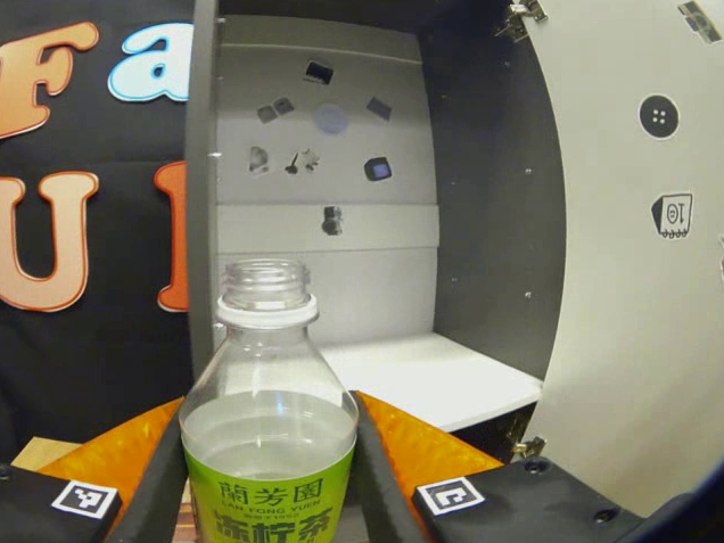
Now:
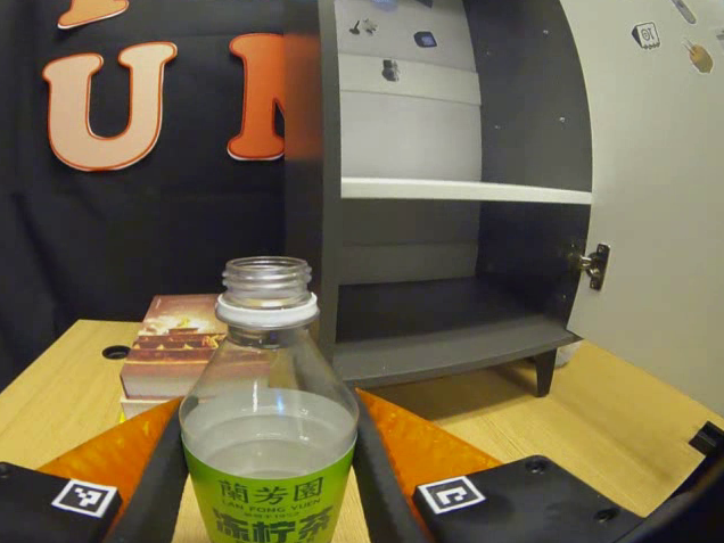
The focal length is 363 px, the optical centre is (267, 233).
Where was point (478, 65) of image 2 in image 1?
[440, 195]
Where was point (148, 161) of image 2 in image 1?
[79, 306]
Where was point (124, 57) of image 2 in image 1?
[44, 187]
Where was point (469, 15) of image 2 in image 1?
[435, 124]
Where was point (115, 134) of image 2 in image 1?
[44, 276]
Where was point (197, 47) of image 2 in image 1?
[121, 176]
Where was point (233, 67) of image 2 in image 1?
[160, 205]
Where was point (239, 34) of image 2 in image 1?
[165, 162]
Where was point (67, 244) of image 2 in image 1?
[13, 373]
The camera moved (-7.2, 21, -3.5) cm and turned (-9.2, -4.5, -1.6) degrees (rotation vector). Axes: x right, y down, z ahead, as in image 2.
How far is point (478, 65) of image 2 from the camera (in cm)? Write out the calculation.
In image 1: (440, 195)
Lens distortion: too large to triangulate
Estimated depth ≈ 52.8 cm
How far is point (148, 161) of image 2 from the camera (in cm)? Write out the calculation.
In image 1: (79, 306)
Lens distortion: too large to triangulate
Estimated depth ≈ 70.9 cm
